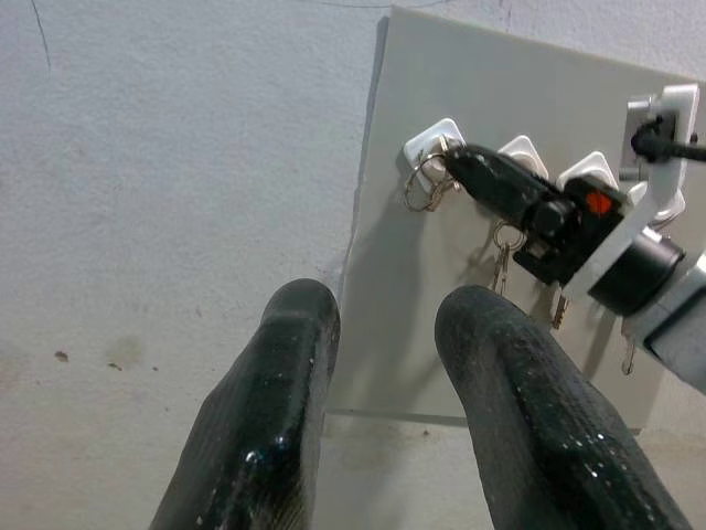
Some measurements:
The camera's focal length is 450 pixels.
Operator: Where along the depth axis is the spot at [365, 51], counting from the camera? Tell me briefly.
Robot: About 0.301 m.
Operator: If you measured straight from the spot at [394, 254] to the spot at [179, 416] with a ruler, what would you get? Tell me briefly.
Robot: Best guess: 0.201 m.
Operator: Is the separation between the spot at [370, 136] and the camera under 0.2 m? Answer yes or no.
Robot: no
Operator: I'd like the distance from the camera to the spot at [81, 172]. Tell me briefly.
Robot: About 0.287 m.
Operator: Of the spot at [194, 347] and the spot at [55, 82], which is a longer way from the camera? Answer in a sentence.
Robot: I think the spot at [194, 347].
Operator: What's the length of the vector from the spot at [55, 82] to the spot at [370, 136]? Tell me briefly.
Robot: About 0.200 m apart.
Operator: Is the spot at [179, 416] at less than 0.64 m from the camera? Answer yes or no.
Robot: yes
